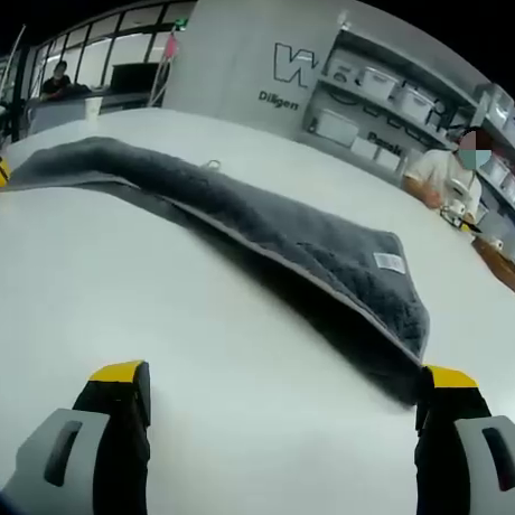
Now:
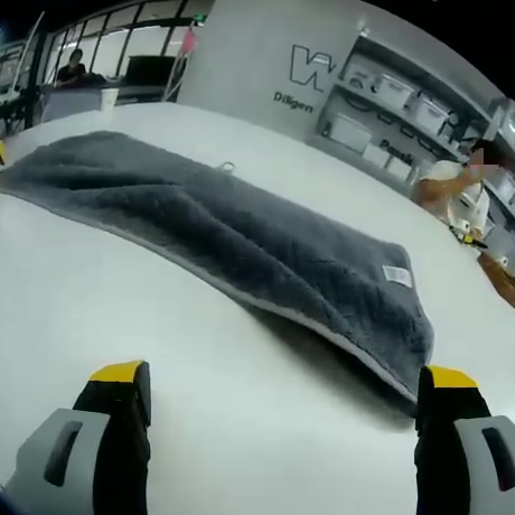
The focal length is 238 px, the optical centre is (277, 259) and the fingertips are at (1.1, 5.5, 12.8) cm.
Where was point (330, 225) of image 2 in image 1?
[321, 216]
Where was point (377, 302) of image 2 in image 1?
[367, 287]
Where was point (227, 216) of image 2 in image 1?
[217, 210]
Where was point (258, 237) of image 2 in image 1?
[247, 229]
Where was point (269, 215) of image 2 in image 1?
[257, 208]
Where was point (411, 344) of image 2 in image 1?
[404, 329]
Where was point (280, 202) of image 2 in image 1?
[268, 196]
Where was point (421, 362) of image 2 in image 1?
[416, 348]
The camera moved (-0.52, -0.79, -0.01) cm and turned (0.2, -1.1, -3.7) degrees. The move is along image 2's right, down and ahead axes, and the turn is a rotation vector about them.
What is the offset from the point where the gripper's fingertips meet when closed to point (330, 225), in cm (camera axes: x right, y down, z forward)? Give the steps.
Match in image 1: (321, 216)
Lens distortion: small
Without the rotation = (321, 216) rotated by (-0.2, 1.1, 3.7) degrees = (328, 220)
Shift in y = 220 − 225 = -5 px, too small to triangulate
Depth by eye ≈ 35.6 cm
Right of the camera ≈ 8.2 cm
Down from the camera ≈ -5.2 cm
From the fingertips = (right, down, depth) − fingertips = (8.2, -5.2, 35.6) − (1.1, 5.5, 12.8) = (7.1, -10.7, 22.8) cm
Between the fingers? no
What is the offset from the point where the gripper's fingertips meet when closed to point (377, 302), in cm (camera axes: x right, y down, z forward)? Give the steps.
Match in image 1: (367, 287)
Lens distortion: small
Without the rotation = (367, 287) rotated by (-0.2, 1.1, 3.7) degrees = (370, 294)
Shift in y = 294 − 302 = -8 px, too small to triangulate
Depth by eye ≈ 22.8 cm
Right of the camera ≈ 10.4 cm
Down from the camera ≈ 4.5 cm
From the fingertips = (right, down, depth) − fingertips = (10.4, 4.5, 22.8) − (1.1, 5.5, 12.8) = (9.3, -1.0, 10.0) cm
Between the fingers? no
